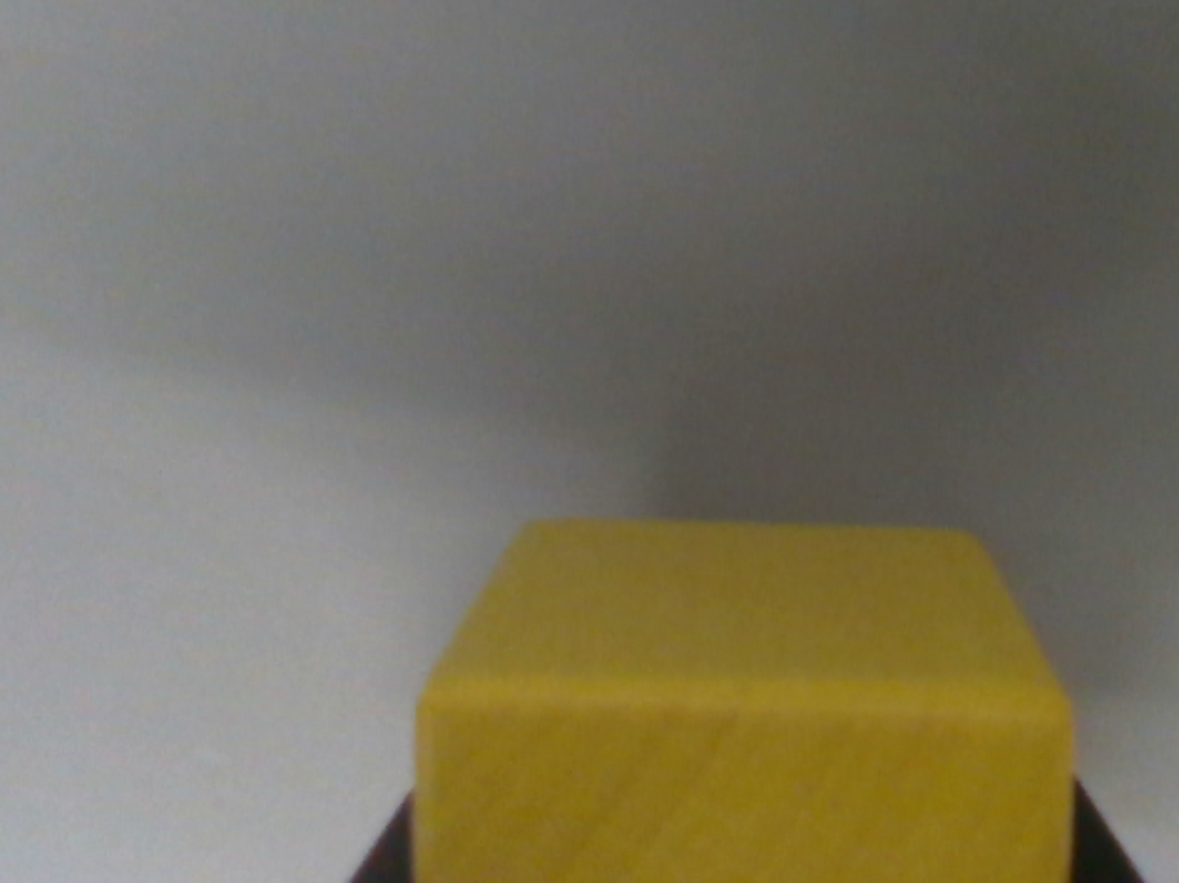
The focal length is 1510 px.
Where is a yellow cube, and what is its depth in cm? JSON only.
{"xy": [744, 697], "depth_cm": 9.9}
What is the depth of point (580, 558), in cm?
12.6
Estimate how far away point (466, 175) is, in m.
0.152
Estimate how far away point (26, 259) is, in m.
0.152
